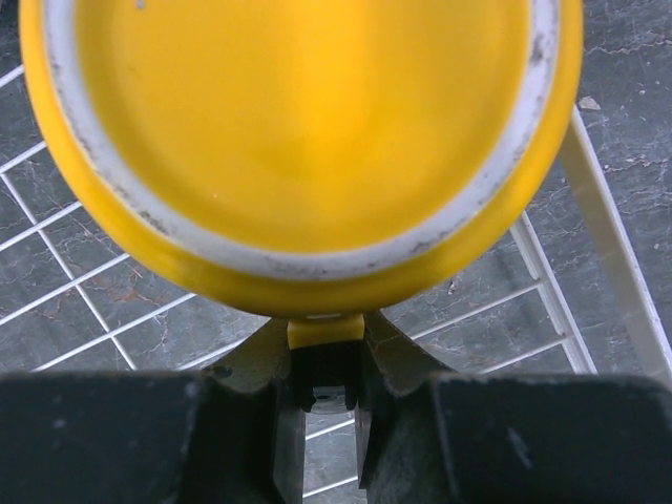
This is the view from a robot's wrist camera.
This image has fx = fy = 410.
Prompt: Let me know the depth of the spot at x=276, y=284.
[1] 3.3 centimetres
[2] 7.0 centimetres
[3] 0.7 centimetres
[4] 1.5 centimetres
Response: [2]

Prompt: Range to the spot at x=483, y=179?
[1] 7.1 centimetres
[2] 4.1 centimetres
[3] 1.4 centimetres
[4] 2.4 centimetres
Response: [1]

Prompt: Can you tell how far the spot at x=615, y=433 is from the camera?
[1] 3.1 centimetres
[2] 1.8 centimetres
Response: [1]

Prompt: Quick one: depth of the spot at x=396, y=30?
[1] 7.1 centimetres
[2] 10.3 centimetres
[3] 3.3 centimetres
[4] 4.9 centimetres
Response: [1]

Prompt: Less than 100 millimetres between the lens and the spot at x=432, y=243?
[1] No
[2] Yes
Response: [2]

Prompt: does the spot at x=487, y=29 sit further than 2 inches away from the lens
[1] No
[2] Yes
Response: [2]

